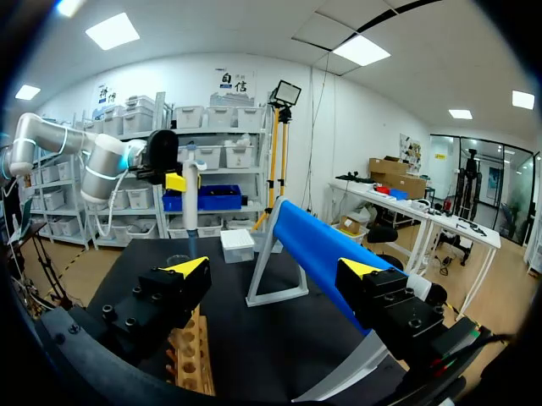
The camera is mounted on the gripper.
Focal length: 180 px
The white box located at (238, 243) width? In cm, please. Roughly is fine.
About 10 centimetres.
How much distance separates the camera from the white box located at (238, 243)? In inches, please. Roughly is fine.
About 23 inches.
